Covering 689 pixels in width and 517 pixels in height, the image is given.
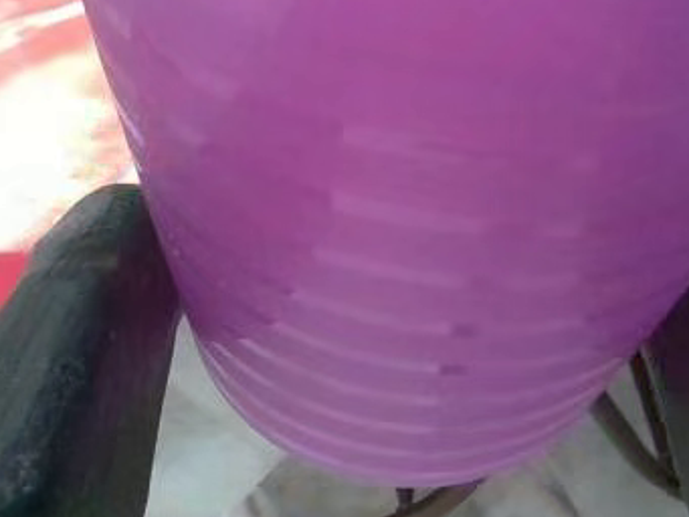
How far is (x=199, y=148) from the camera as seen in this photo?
6.1 centimetres

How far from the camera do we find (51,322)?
0.068 m

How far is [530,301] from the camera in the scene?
6.6 centimetres

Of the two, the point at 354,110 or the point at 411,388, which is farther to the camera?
the point at 411,388

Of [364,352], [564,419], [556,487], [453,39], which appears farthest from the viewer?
[556,487]

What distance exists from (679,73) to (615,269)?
0.72 inches

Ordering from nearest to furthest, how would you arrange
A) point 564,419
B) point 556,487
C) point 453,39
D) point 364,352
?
point 453,39
point 364,352
point 564,419
point 556,487

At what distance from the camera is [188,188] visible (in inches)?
2.61

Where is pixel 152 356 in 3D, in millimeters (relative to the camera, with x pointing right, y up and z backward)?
(-19, -9, -82)

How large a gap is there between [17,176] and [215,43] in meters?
0.151

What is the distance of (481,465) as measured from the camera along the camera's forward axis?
0.317ft

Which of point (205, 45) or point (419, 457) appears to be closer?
point (205, 45)

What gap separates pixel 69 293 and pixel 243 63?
2.9cm

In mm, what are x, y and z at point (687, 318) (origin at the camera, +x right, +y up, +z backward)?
(33, -6, -81)

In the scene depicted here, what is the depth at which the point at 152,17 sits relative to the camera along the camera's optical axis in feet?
0.182

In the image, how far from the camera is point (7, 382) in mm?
63

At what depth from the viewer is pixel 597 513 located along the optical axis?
903mm

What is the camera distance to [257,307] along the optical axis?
0.075 meters

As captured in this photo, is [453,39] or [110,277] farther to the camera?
[110,277]

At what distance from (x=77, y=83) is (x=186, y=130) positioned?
0.556ft

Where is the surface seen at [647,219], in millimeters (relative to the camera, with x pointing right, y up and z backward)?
(22, 3, -60)

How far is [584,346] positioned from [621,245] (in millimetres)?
17

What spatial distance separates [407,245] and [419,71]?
1.4cm
